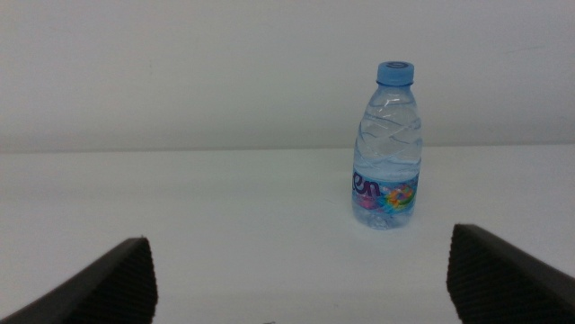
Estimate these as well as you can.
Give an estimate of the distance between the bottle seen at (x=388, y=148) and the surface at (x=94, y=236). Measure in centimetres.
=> 31.5 centimetres
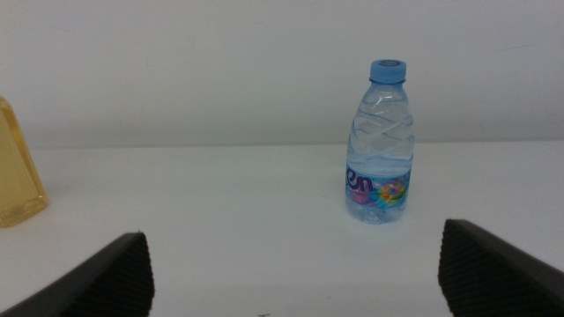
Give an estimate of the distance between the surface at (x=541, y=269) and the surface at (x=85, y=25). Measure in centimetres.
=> 62.4 centimetres
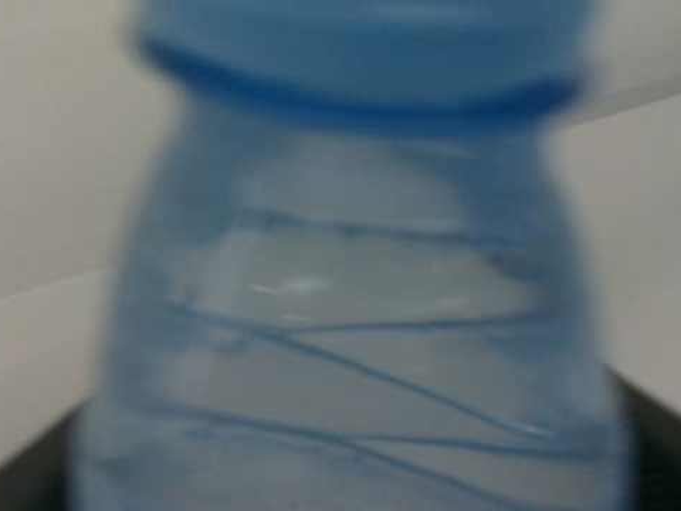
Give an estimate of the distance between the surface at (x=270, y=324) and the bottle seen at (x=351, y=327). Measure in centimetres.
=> 3.0 centimetres
